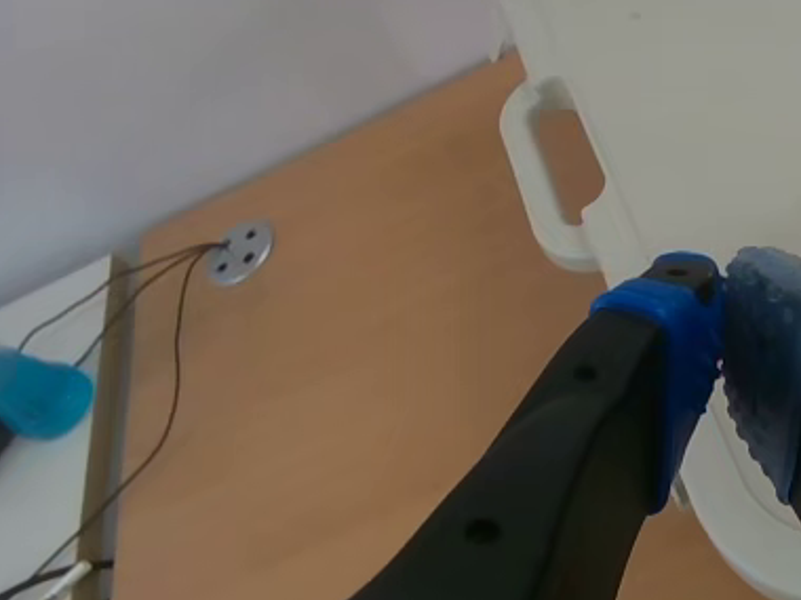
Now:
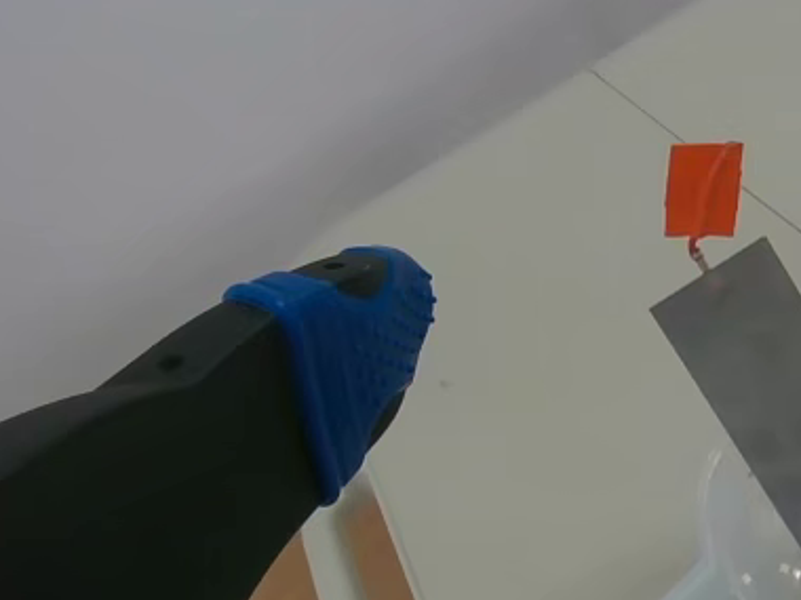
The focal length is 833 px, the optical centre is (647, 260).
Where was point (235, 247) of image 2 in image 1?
out of view
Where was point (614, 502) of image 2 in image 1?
[790, 119]
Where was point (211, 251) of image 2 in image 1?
out of view
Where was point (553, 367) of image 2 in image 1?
[743, 10]
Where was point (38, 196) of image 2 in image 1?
out of view
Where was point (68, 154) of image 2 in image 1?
out of view
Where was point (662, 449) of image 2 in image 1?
out of view
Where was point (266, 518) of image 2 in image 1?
on the gripper
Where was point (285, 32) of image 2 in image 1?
out of view
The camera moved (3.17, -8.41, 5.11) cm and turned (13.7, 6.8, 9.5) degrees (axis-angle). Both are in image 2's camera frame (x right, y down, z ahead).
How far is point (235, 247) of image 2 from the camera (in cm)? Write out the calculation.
Same point in image 1: out of view, so can't triangulate
Depth by eye: about 69.2 cm
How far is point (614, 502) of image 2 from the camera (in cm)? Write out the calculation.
Same point in image 1: (790, 119)
Lens distortion: small
Without the rotation = (790, 119) rotated by (-13.7, -6.8, -9.5) degrees = (680, 306)
Disparity in y = 306 - 502 = -196 px
Pixels from centre = 306 - 260 = 46 px
Depth = (focal length * move down - pixels from centre * move ahead) / disparity = (833 * (-8.41) - 46 * 5.11) / (-196) = (-7005.53 - 235.06) / (-196) = -7240.59 / (-196) = 36.9 cm
